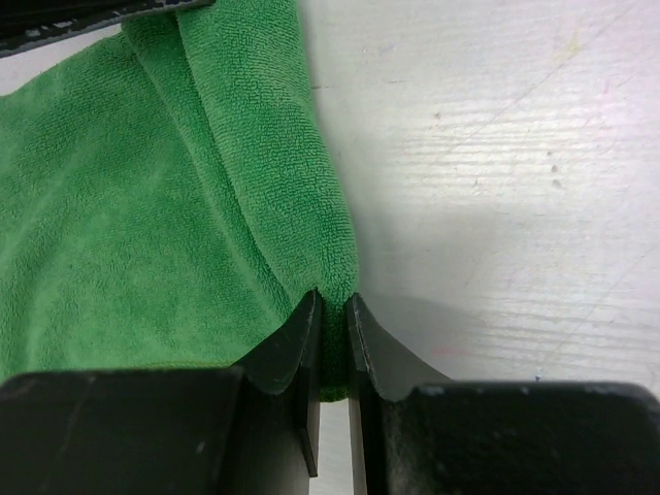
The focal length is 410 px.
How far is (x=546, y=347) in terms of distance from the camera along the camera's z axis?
0.147m

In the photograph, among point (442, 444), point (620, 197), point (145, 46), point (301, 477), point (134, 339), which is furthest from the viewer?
point (134, 339)

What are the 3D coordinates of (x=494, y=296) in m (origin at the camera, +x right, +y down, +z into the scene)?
(0.058, 0.016, 0.150)

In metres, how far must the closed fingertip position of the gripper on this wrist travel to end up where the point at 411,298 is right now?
0.032

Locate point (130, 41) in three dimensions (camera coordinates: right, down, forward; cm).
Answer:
(-8.1, -8.3, 15.7)

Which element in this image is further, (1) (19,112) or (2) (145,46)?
(1) (19,112)

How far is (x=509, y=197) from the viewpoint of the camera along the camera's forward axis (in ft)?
0.474

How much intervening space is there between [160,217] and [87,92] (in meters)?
0.062

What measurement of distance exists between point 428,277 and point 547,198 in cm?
5.0

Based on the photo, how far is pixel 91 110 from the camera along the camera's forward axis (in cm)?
17.4

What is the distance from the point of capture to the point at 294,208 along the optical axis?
14.0 cm

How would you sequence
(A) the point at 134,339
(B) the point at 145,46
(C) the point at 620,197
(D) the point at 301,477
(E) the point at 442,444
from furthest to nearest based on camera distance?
(A) the point at 134,339 > (B) the point at 145,46 > (C) the point at 620,197 > (D) the point at 301,477 > (E) the point at 442,444

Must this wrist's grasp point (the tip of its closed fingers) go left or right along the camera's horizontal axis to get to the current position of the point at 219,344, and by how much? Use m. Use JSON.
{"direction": "left", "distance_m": 0.050}

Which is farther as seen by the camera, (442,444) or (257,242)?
(257,242)

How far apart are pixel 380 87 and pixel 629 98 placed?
0.274 feet

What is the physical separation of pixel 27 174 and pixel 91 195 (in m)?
0.035

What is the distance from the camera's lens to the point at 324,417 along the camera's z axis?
0.577 ft

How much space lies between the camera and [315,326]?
0.109 metres

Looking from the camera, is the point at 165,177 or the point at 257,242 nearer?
the point at 257,242

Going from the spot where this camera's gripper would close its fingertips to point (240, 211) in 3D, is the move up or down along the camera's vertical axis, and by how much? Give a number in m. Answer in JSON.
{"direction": "up", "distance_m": 0.034}

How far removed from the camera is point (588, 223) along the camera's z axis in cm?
13.8

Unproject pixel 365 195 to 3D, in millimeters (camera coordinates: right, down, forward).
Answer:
(11, -23, 160)

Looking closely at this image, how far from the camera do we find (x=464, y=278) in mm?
152

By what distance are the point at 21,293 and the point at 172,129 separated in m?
0.114

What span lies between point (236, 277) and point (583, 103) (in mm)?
142

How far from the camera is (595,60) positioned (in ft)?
0.435

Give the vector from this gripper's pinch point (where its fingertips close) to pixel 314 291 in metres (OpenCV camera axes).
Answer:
(-0.007, -0.005, -0.008)
